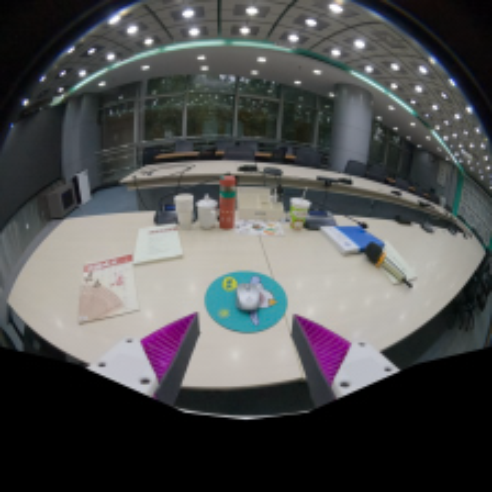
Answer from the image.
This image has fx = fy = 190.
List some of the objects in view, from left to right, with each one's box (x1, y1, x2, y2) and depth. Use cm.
1. white booklet: [79, 255, 138, 325], 46.0 cm
2. white booklet: [134, 224, 182, 264], 68.1 cm
3. white lidded mug: [174, 193, 193, 228], 73.3 cm
4. white paper cup: [174, 193, 193, 213], 72.9 cm
5. white paper cup: [176, 211, 193, 231], 77.6 cm
6. white lidded mug: [198, 193, 217, 228], 75.4 cm
7. round teal mouse pad: [204, 270, 288, 334], 49.7 cm
8. red bottle: [220, 176, 237, 228], 72.9 cm
9. sticker sheet: [235, 220, 283, 235], 85.5 cm
10. white computer mouse: [237, 283, 261, 312], 45.2 cm
11. beige box: [237, 187, 286, 222], 93.9 cm
12. white paper cup: [290, 198, 312, 231], 79.6 cm
13. blue book: [321, 226, 384, 255], 77.0 cm

